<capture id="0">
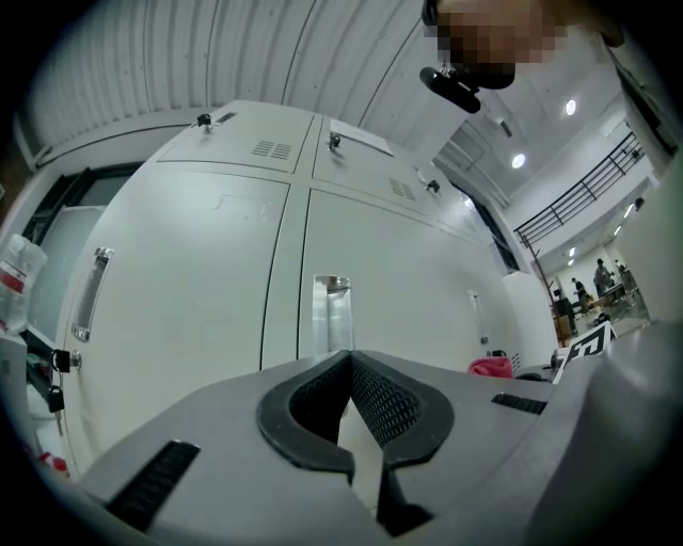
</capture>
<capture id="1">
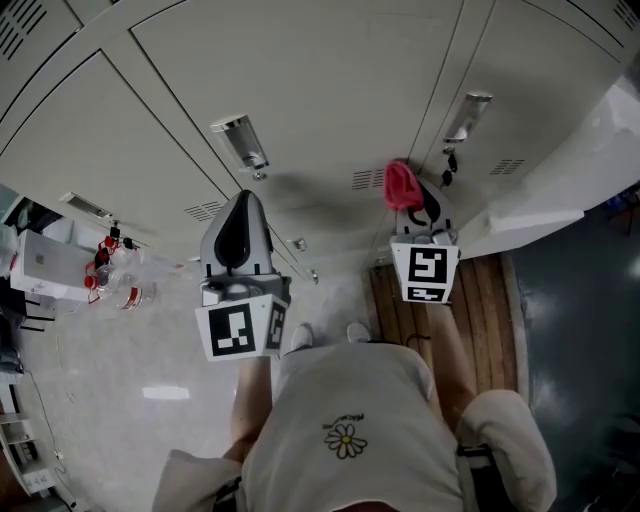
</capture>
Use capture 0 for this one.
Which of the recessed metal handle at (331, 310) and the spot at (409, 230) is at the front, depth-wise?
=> recessed metal handle at (331, 310)
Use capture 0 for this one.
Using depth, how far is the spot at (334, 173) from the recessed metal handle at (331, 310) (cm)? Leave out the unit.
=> 25
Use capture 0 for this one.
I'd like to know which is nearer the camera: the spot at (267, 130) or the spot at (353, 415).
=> spot at (353, 415)
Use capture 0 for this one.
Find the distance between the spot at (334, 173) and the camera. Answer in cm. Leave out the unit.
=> 27
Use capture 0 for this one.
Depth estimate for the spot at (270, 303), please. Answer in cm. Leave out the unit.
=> 14
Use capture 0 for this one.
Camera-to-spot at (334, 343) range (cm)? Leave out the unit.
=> 15
